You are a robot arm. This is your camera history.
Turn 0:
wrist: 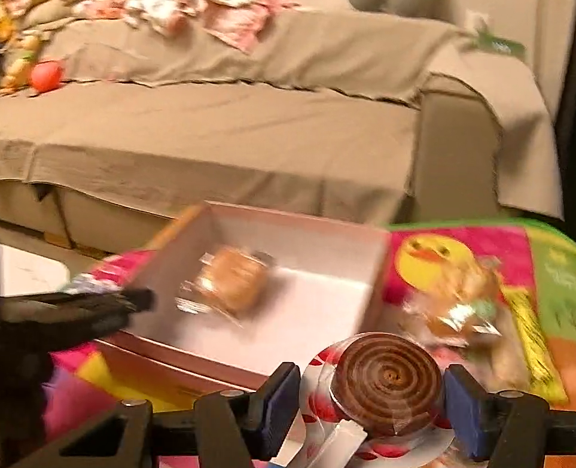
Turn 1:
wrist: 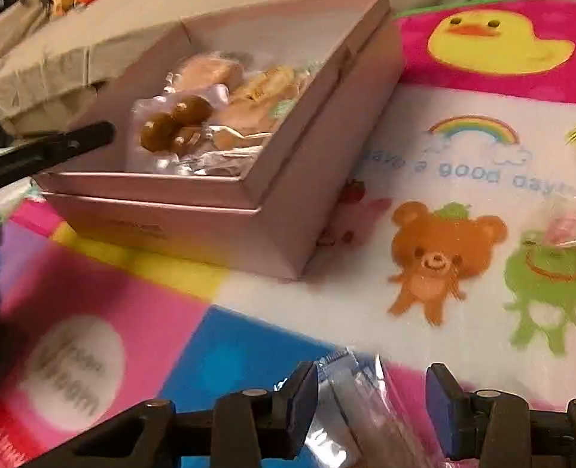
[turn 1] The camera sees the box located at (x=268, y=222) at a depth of 193 millimeters.
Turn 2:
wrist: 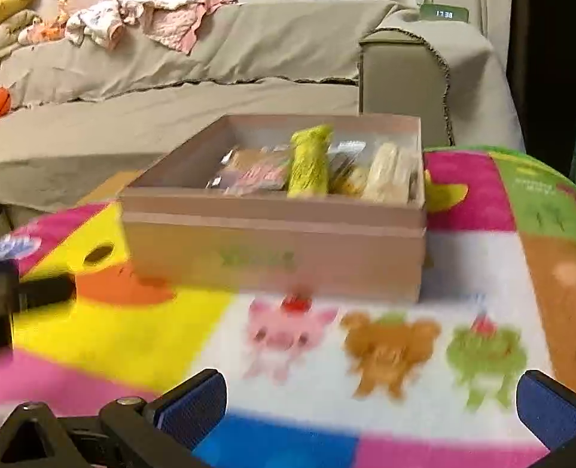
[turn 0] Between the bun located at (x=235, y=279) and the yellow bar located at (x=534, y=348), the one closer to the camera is the yellow bar.
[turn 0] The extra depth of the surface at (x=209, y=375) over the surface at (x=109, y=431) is 208 millimeters.
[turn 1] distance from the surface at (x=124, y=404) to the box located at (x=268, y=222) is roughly 121 millimeters
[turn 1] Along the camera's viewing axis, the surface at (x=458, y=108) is 270 millimeters out.
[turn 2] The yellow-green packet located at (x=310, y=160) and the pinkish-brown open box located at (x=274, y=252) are 86 millimeters apart.
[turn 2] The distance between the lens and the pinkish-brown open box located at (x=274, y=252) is 270 millimeters.
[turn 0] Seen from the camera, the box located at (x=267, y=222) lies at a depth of 453 millimeters.
